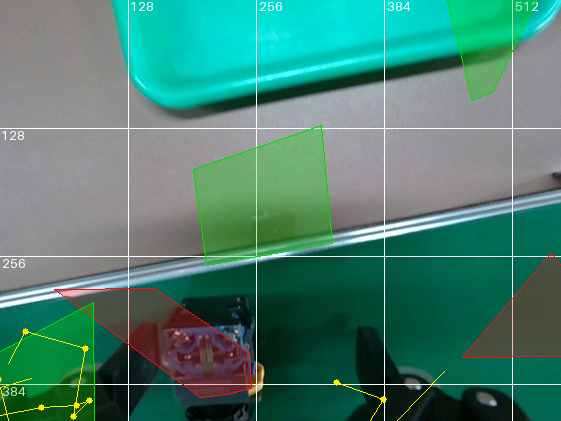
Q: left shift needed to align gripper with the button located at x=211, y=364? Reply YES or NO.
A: YES
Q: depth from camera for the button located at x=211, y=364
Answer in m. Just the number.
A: 0.138
